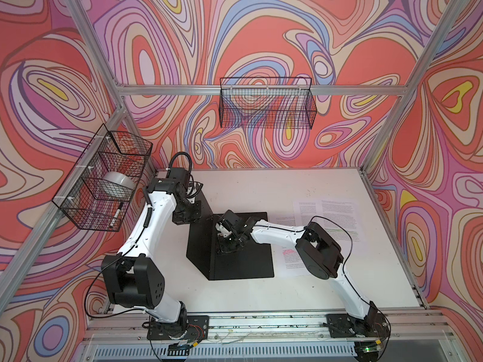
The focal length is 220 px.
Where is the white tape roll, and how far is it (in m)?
(120, 178), 0.752 m
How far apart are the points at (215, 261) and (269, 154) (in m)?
0.63
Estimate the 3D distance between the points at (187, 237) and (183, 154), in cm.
27.1
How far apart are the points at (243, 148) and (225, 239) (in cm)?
53.8
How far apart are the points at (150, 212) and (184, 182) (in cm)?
19.0
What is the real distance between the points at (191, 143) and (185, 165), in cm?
16.4
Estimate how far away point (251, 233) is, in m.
0.69
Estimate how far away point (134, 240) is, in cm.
45.8
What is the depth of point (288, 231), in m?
0.61
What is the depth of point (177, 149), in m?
1.17
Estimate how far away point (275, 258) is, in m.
0.91
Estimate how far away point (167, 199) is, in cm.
54.4
